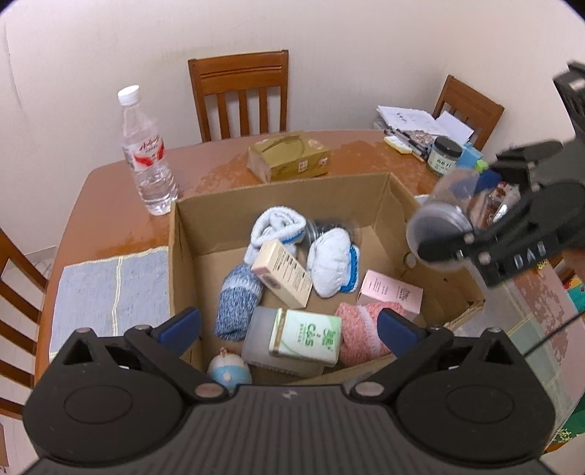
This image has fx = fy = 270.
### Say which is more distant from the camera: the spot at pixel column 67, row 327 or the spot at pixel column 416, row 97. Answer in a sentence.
Of the spot at pixel column 67, row 327 and the spot at pixel column 416, row 97, the one sitting further away is the spot at pixel column 416, row 97.

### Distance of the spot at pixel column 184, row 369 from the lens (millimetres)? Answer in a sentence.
The image puts the spot at pixel column 184, row 369 at a depth of 68 mm.

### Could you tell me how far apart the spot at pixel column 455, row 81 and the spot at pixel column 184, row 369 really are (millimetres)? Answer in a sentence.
The direct distance between the spot at pixel column 455, row 81 and the spot at pixel column 184, row 369 works out to 1526 mm.

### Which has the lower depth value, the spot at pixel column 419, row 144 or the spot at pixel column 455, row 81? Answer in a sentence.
For the spot at pixel column 419, row 144 versus the spot at pixel column 455, row 81, closer to the camera is the spot at pixel column 419, row 144.

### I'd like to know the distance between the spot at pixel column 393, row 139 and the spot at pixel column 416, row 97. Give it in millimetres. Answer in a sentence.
A straight line from the spot at pixel column 393, row 139 to the spot at pixel column 416, row 97 would be 826 mm long.

